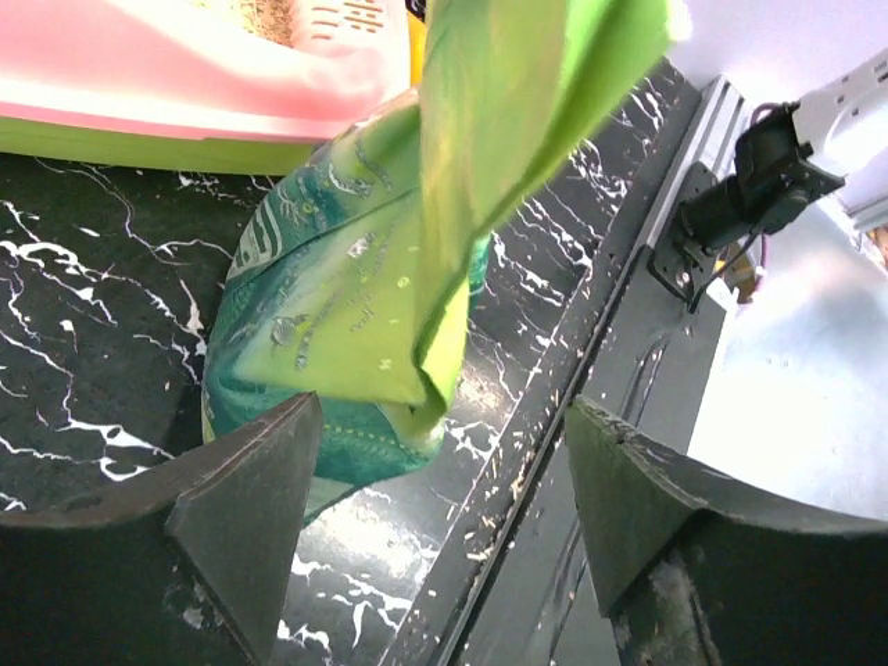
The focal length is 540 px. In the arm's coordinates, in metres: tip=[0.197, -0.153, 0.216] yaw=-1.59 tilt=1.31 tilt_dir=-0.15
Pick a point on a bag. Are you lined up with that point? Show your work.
Bag: at (343, 305)
Spot straight below the gripper: (346, 461)
Gap right in the image: about -0.026 m
Gap up in the image: about 0.032 m
Image right, in the arm's axes = (cos(yaw), sin(yaw)) = (cos(-1.59), sin(-1.59)) = (-0.019, -1.000)
Image up, in the arm's axes = (-sin(yaw), cos(yaw)) = (1.000, -0.019)
Move = gap right * image right + gap up * image up = -0.026 * (-0.019, -1.000) + 0.032 * (1.000, -0.019) = (0.032, 0.025) m
Target = tip + move = (0.197, -0.153) + (0.032, 0.025) = (0.229, -0.128) m
Distance to move = sqrt(0.032^2 + 0.025^2) = 0.041 m
Lined up (within 0.02 m)? 0.041 >= 0.02, so no
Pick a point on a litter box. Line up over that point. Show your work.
Litter box: at (153, 83)
Spot straight below the gripper: (346, 461)
Gap right in the image: about -0.108 m
Gap up in the image: about 0.177 m
Image right, in the arm's axes = (cos(yaw), sin(yaw)) = (cos(-1.59), sin(-1.59)) = (-0.019, -1.000)
Image up, in the arm's axes = (-sin(yaw), cos(yaw)) = (1.000, -0.019)
Move = gap right * image right + gap up * image up = -0.108 * (-0.019, -1.000) + 0.177 * (1.000, -0.019) = (0.179, 0.105) m
Target = tip + move = (0.197, -0.153) + (0.179, 0.105) = (0.376, -0.048) m
Distance to move = sqrt(0.179^2 + 0.105^2) = 0.208 m
Already lined up (within 0.02 m)? 0.208 >= 0.02, so no
